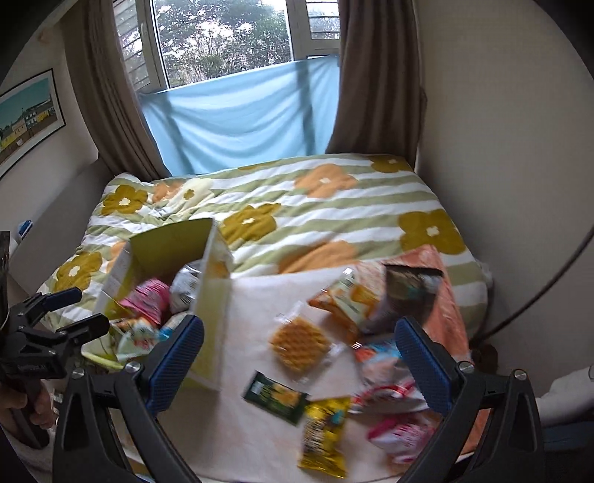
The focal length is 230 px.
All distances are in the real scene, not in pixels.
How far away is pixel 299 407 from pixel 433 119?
4.363ft

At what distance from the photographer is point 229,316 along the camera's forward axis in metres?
0.417

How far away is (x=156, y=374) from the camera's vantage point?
0.210ft

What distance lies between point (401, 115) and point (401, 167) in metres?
0.352

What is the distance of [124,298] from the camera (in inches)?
15.33

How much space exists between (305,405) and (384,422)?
0.121 m

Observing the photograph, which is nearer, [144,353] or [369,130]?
[144,353]

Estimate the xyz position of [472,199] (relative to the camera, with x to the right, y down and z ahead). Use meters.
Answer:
(0.762, -0.233, 0.754)

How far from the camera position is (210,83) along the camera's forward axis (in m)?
1.056

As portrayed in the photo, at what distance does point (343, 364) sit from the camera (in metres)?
0.333

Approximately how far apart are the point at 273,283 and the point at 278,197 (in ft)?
2.036

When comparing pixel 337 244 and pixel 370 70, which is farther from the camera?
pixel 370 70

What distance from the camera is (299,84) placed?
3.681 feet

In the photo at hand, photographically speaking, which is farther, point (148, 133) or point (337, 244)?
point (148, 133)

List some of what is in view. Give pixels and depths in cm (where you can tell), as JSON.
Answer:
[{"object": "orange cloth", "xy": [441, 297]}, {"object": "dark green packet", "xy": [274, 396], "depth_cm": 30.3}, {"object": "yellow packet", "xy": [323, 435], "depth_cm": 21.6}, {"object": "orange bag", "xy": [340, 301], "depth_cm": 35.6}, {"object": "wrapped round waffle", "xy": [299, 343], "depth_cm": 34.5}, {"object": "open green cardboard box", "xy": [167, 245], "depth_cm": 46.3}]

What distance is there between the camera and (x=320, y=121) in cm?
130.9

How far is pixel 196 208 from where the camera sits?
1031 mm

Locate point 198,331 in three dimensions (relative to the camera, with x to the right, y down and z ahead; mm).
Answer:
(-50, 40, 104)
